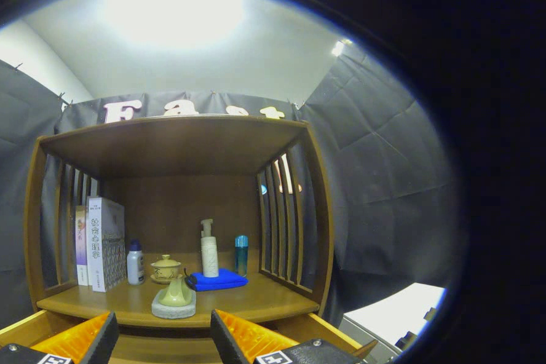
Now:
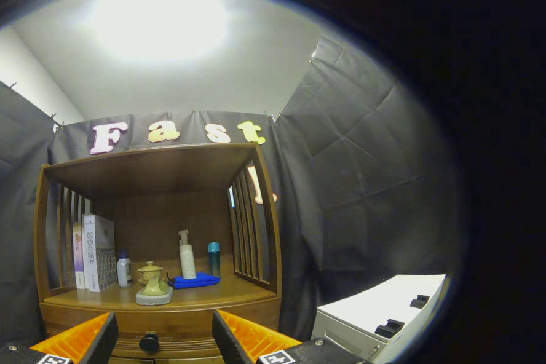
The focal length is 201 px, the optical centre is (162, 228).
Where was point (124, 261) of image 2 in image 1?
[135, 254]
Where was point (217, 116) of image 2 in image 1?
[238, 99]
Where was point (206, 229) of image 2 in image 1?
[233, 220]
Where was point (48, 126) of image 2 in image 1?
[56, 105]
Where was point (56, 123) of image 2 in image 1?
[65, 102]
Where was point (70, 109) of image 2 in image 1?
[80, 89]
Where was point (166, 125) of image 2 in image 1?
[184, 105]
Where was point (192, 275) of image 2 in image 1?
[214, 272]
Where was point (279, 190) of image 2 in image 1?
[305, 181]
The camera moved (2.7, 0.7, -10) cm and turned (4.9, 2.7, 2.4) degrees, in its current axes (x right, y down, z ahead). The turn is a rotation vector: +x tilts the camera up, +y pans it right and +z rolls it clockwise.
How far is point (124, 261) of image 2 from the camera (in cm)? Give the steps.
Match in image 1: (135, 254)
Lens distortion: too large to triangulate
Depth ≈ 55.6 cm
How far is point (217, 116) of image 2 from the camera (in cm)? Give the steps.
Match in image 1: (238, 99)
Lens distortion: too large to triangulate
Depth ≈ 137.3 cm
